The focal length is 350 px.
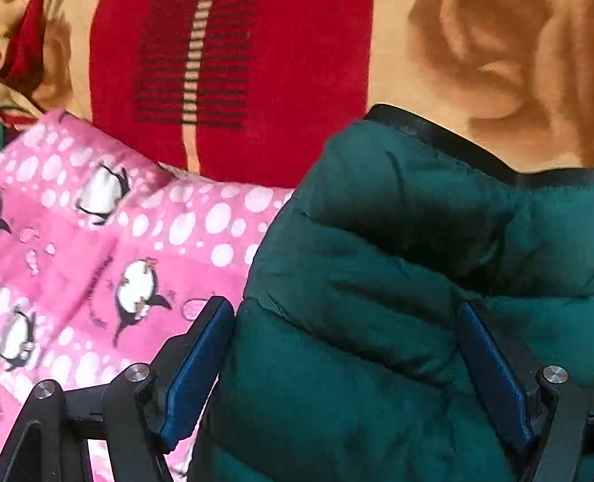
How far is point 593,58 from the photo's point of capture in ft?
0.43

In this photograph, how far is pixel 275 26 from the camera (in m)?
0.20

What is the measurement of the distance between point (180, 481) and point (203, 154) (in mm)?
220

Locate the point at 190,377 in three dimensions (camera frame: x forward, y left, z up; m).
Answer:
(0.084, 0.028, -0.035)

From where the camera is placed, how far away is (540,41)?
0.14m

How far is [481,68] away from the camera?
6.44 inches

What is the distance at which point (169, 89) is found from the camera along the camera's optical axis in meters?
0.25

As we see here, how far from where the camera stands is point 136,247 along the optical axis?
0.733 feet

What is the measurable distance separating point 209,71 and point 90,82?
15.1 centimetres

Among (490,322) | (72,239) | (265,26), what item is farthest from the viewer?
(72,239)

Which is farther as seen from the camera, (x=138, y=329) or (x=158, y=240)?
(x=158, y=240)

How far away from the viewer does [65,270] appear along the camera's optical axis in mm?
223

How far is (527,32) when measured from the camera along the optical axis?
14.2 cm

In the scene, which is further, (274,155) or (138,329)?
(274,155)

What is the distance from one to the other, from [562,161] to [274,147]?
0.622ft

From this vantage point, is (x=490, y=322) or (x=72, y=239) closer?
(x=490, y=322)

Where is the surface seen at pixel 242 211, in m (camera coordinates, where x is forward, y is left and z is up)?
(0.221, 0.035, 0.018)

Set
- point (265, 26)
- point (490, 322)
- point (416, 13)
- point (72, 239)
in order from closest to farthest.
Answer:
point (490, 322) → point (416, 13) → point (265, 26) → point (72, 239)

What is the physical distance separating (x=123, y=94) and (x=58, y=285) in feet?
0.56

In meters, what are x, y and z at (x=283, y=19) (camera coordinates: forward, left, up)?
(0.201, 0.013, 0.146)

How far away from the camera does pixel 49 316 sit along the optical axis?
0.20 metres

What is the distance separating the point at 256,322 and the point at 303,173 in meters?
0.14

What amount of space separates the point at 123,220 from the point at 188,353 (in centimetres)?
18.2
